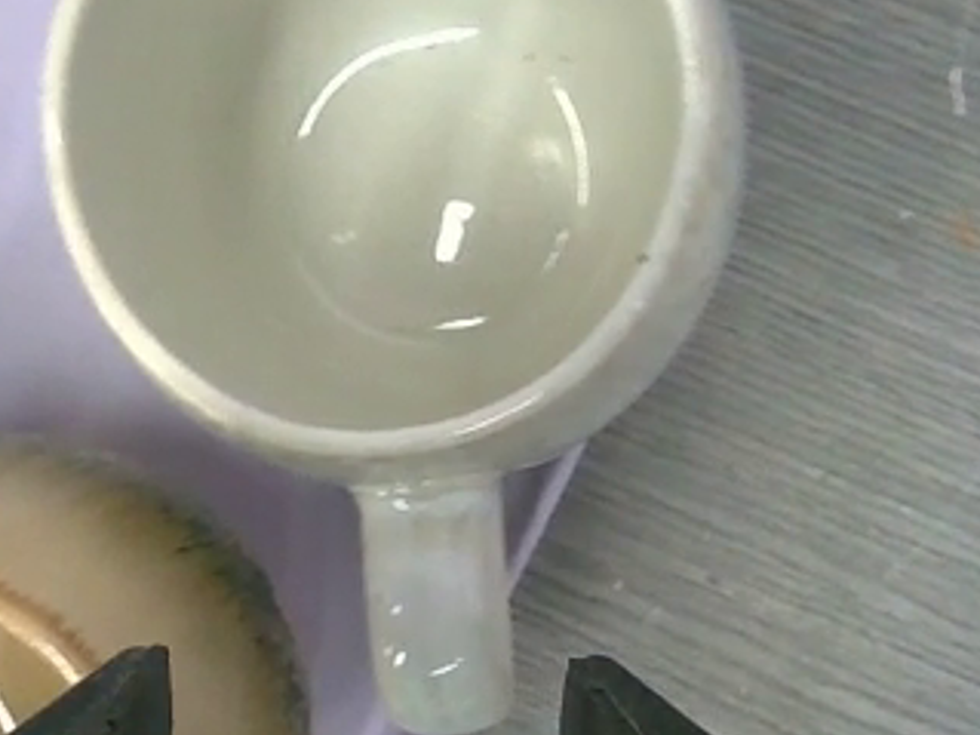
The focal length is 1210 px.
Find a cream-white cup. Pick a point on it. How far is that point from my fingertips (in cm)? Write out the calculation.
Where the fingertips would meet: at (362, 681), depth ≈ 14.9 cm
Cream-white cup: at (391, 106), depth ≈ 22.0 cm
Forward = object depth - fingertip depth = 22.0 - 14.9 = 7.1 cm
Right of the fingertips ≈ 0.4 cm
Down from the fingertips ≈ -9.6 cm
Total distance = √(forward² + right² + down²) = √(7.1² + 0.4² + (-9.6)²) = 11.9 cm
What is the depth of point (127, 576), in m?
0.168
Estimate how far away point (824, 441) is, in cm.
22.3
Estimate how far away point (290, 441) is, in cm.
14.6
